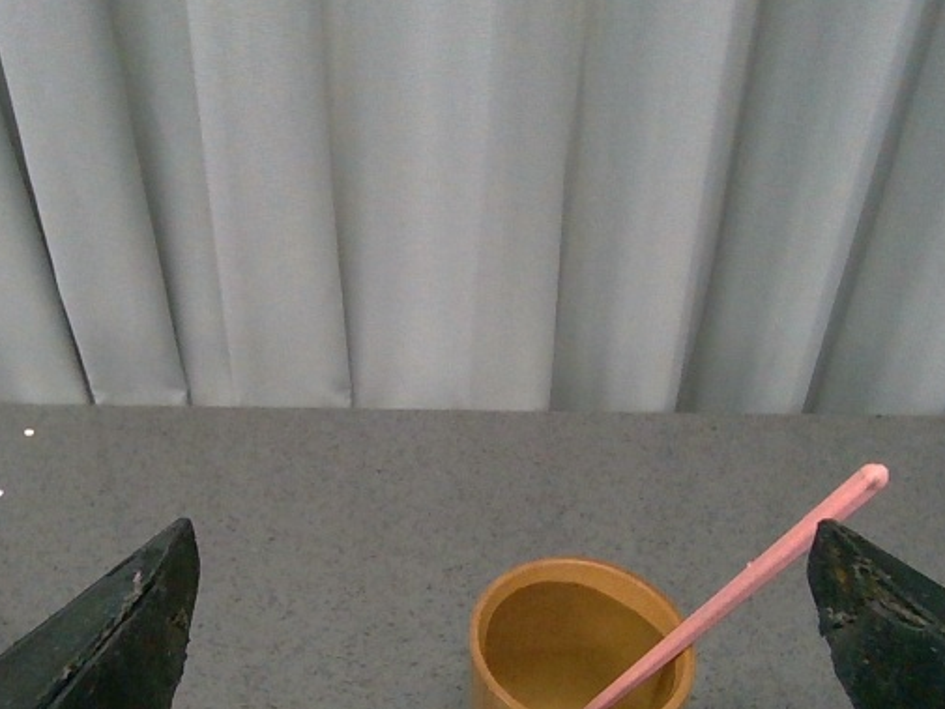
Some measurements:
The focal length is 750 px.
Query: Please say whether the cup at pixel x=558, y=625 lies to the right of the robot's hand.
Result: Yes
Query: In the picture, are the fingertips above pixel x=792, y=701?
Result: Yes
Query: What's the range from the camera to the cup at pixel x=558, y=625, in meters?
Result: 0.322 m
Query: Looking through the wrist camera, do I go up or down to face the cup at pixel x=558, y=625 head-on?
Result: Down
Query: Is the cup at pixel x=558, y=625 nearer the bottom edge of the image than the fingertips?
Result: Yes
